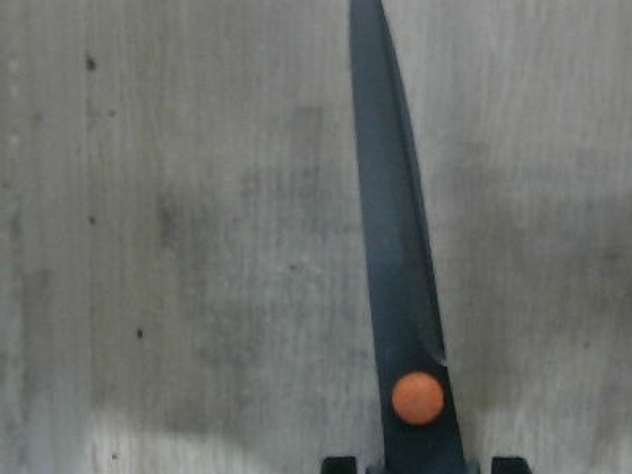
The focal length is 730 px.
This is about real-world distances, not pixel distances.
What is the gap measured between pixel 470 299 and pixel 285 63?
0.200 feet

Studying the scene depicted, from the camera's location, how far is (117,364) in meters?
0.15

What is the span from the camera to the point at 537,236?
0.15m

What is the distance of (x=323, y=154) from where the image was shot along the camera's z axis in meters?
0.15

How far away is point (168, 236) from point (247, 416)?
4.1 cm

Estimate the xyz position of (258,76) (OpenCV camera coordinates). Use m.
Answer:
(-0.011, -0.032, 0.149)

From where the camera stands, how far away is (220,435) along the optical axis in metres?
0.15

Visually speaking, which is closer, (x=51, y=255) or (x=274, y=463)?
(x=51, y=255)

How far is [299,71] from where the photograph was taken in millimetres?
149

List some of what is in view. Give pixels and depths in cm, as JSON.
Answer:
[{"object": "scissors", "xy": [397, 293], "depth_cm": 14.0}]

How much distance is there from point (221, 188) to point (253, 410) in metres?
0.05

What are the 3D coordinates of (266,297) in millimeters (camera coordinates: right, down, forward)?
(-10, 13, 151)

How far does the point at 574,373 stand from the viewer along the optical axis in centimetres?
15.2

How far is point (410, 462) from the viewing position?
14.0 cm

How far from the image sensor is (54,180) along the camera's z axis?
13.2 centimetres
